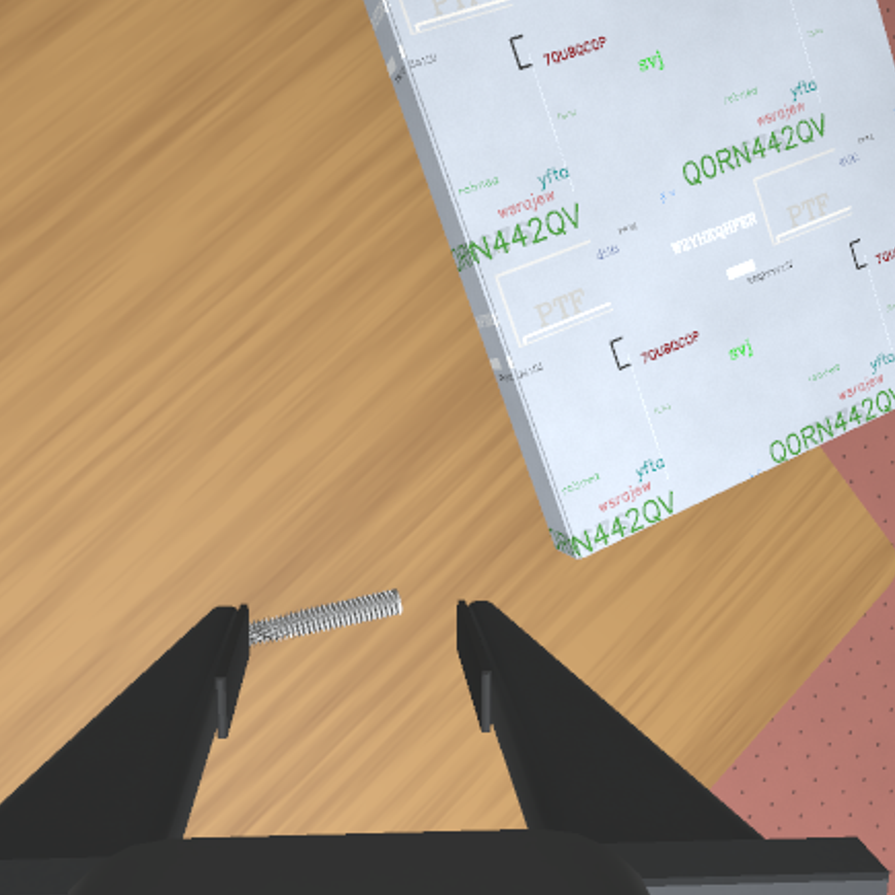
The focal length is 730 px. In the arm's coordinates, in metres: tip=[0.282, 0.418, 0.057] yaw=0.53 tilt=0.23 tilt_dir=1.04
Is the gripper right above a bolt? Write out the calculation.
Bolt: at (326, 616)
Spot straight below the gripper: (310, 556)
Offset right in the image ≈ 0.003 m
Offset up in the image ≈ -0.015 m
Image right, in the arm's axes = (cos(yaw), sin(yaw)) = (cos(0.53), sin(0.53)) = (0.863, 0.506)
Image up, in the arm's axes = (-sin(yaw), cos(yaw)) = (-0.506, 0.863)
Move = offset right × image right + offset up × image up = 0.003 × (0.863, 0.506) + (-0.015) × (-0.506, 0.863) = (0.010, -0.011) m
New position = tip + move = (0.282, 0.418) + (0.010, -0.011) = (0.292, 0.407) m
Length of the move = √(0.010² + (-0.011)²) = 0.015 m
Lined up (within 0.02 m)? 0.015 < 0.02, so yes
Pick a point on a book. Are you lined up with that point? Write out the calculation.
Book: at (655, 151)
Spot straight below the gripper: (310, 556)
Offset right in the image ≈ 0.108 m
Offset up in the image ≈ 0.123 m
Image right, in the arm's axes = (cos(yaw), sin(yaw)) = (cos(0.53), sin(0.53)) = (0.863, 0.506)
Image up, in the arm's axes = (-sin(yaw), cos(yaw)) = (-0.506, 0.863)
Move = offset right × image right + offset up × image up = 0.108 × (0.863, 0.506) + 0.123 × (-0.506, 0.863) = (0.031, 0.161) m
New position = tip + move = (0.282, 0.418) + (0.031, 0.161) = (0.313, 0.579) m
Length of the move = √(0.031² + 0.161²) = 0.164 m
Lined up (within 0.02 m)? 0.164 ≥ 0.02, so no
